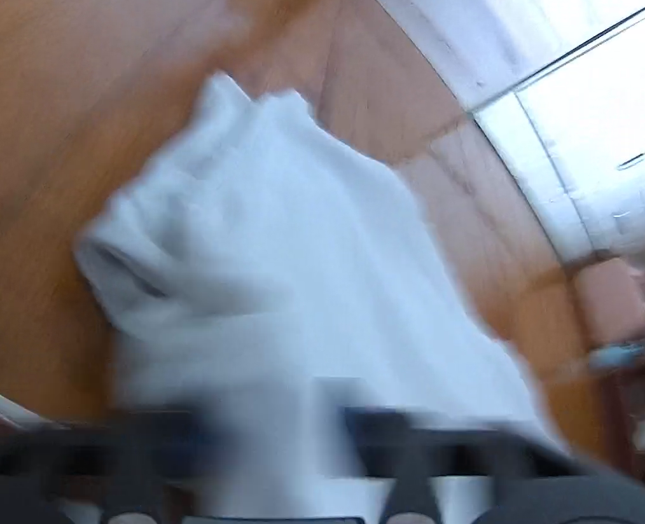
Question: How far does the camera sit from the point at (640, 163)? Answer in cm. Round it. Digits only.
Answer: 109

Question: Can you tell how far the point at (549, 21) is from the camera? Answer in cm. Round it. Digits only.
Answer: 88

Question: If you stretched a string from the point at (70, 300) straight to the point at (464, 103), how long would it be? Answer in cm. Round it. Digits only.
Answer: 110

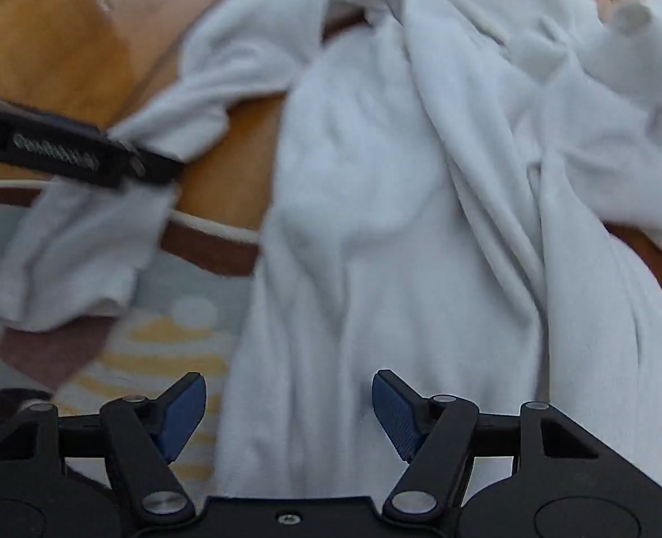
Question: How far does the camera sit from the point at (456, 185)? Answer in cm. Round it. Digits only.
Answer: 17

Question: Can you tell how far the point at (139, 54) is from the camera? Answer in cm. Round it. Digits only.
Answer: 26

Question: If you stretched a string from the point at (508, 172) straight to the point at (589, 188), how long would it be? Answer in cm. Round it. Digits only.
Answer: 5

